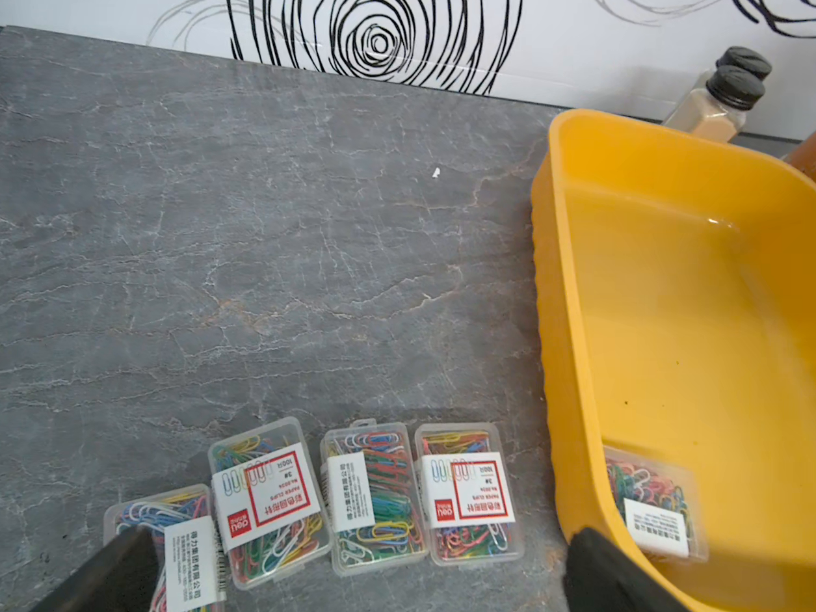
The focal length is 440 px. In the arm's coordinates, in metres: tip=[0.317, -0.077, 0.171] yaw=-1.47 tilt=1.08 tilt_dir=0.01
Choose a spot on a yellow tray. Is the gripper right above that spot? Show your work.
Yellow tray: pixel (736, 356)
Spot straight below the gripper: (313, 585)
Gap right in the picture ≈ 0.330 m
Gap up in the picture ≈ 0.145 m
Picture right, in the arm's axes = (cos(yaw), sin(yaw)) = (cos(-1.47), sin(-1.47)) = (0.101, -0.995)
Picture up, in the arm's axes = (-sin(yaw), cos(yaw)) = (0.995, 0.101)
Move = gap right · picture right + gap up · picture up = 0.330 · (0.101, -0.995) + 0.145 · (0.995, 0.101) = (0.178, -0.314) m
New position = tip + move = (0.317, -0.077) + (0.178, -0.314) = (0.495, -0.391) m
Length of the move = √(0.178² + (-0.314)²) = 0.361 m
Lined up (within 0.02 m)? 0.361 ≥ 0.02, so no
